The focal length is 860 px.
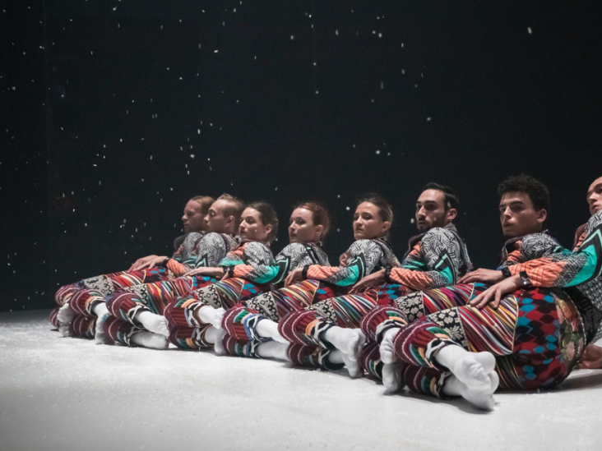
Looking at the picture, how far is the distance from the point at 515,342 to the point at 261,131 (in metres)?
5.99

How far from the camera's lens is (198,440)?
301 centimetres

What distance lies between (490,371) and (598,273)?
2.26 feet

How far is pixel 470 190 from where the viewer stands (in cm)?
846

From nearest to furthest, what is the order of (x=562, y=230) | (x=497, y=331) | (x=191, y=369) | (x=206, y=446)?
(x=206, y=446)
(x=497, y=331)
(x=191, y=369)
(x=562, y=230)

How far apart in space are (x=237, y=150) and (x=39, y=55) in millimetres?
2192

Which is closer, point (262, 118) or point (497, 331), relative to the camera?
point (497, 331)

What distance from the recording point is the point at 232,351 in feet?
17.4

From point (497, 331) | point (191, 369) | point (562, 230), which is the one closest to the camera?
point (497, 331)

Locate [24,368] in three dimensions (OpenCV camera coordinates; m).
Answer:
(-1.53, 0.79, 4.90)

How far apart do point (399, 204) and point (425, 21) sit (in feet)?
6.12

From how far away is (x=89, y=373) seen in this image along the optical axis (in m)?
4.66

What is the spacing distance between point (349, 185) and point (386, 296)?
4.40 metres

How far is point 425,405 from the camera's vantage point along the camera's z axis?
3.45 metres

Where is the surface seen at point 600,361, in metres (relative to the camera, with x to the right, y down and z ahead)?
(1.53, 0.70, 4.30)

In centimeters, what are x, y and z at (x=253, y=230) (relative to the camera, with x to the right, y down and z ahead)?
(-32, 3, 591)

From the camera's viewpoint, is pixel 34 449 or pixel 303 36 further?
pixel 303 36

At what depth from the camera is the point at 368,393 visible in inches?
149

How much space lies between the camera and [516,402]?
344 cm

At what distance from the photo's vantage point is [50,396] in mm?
3992

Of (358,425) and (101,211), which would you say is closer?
(358,425)

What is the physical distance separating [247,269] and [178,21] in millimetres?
4501

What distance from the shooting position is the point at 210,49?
9.26m
